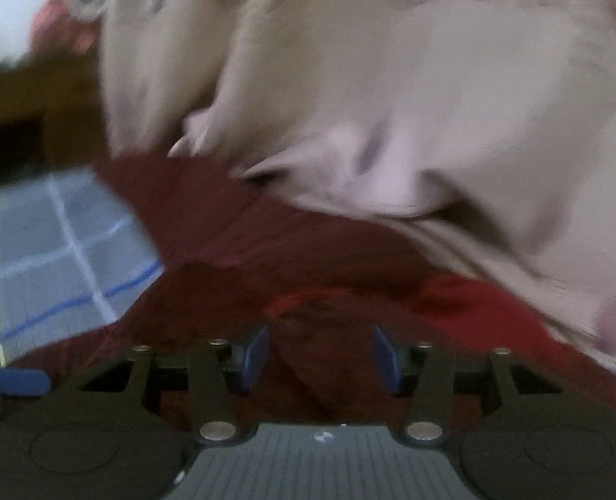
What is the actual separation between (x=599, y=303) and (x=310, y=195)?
0.383m

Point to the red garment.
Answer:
[280, 252]

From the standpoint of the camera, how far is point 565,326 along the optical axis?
28.8 cm

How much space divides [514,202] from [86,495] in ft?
1.141

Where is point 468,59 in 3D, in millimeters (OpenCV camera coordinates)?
(162, -194, 287)

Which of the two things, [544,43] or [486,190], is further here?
[486,190]

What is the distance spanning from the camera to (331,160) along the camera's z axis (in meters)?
0.461

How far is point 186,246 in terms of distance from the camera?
1.175ft

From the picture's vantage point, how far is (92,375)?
7.0 centimetres

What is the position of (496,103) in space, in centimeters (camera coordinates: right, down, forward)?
(16.4, -12.7, 25.1)

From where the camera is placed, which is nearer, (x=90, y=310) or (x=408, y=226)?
(x=90, y=310)

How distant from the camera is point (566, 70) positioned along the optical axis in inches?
7.43

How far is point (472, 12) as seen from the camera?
0.275 metres

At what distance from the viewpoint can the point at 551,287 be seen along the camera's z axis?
12.43 inches

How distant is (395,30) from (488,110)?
0.632ft

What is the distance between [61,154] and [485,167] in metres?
1.148

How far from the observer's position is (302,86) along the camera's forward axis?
0.440m

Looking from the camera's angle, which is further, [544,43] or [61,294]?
[61,294]
